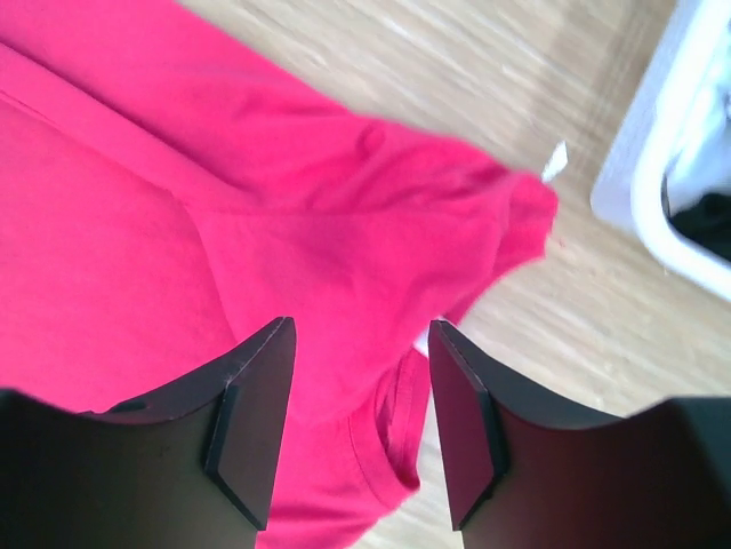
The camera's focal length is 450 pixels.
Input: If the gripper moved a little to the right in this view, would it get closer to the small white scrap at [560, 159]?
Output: yes
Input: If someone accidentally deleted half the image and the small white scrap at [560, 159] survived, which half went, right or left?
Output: left
